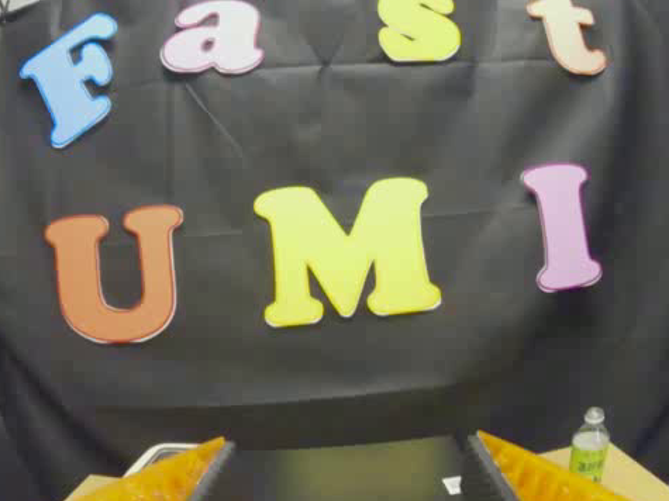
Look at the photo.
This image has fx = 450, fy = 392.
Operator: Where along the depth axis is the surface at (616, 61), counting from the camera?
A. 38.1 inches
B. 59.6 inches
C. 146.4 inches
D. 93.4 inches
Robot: A
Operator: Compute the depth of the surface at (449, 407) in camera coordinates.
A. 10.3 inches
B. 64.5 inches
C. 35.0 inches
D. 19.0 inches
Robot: C
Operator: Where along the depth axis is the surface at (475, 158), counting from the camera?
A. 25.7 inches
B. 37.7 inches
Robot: B
